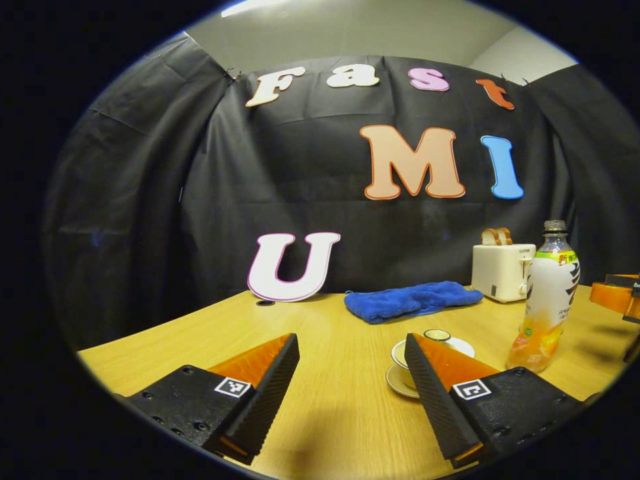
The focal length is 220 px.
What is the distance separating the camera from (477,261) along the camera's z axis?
1.696 ft

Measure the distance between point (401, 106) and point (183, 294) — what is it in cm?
120.0

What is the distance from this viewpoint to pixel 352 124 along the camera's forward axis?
2.219 feet

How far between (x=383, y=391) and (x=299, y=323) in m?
0.257

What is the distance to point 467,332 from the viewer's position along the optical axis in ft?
0.853

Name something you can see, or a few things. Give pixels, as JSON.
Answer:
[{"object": "wooden table", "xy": [329, 413]}, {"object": "teacup", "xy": [399, 357]}]

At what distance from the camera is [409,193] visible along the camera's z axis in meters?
0.644

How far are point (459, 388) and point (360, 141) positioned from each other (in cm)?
78.0

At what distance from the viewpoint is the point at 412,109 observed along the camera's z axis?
2.088 feet

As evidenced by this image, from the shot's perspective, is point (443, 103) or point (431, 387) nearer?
point (431, 387)

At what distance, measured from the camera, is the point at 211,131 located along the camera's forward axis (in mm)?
721

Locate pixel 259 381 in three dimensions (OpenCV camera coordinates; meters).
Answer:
(-0.034, 0.077, 0.080)

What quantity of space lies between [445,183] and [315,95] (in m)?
0.665

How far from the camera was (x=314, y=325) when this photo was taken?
1.255 ft

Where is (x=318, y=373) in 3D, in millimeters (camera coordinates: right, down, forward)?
(-9, 180, 210)

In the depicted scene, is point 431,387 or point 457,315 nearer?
point 431,387

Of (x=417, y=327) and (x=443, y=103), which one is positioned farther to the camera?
(x=443, y=103)

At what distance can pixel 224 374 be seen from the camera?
0.082 metres
